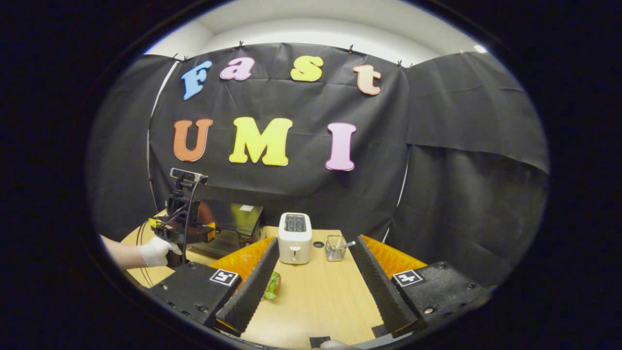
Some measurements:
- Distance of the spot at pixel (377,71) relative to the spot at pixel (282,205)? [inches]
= 46
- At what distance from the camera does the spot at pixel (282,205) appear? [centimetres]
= 85
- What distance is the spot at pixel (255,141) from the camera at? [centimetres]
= 80
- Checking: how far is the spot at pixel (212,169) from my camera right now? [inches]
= 31
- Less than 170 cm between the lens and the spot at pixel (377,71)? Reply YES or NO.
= YES.
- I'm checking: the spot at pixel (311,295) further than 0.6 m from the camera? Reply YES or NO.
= NO.
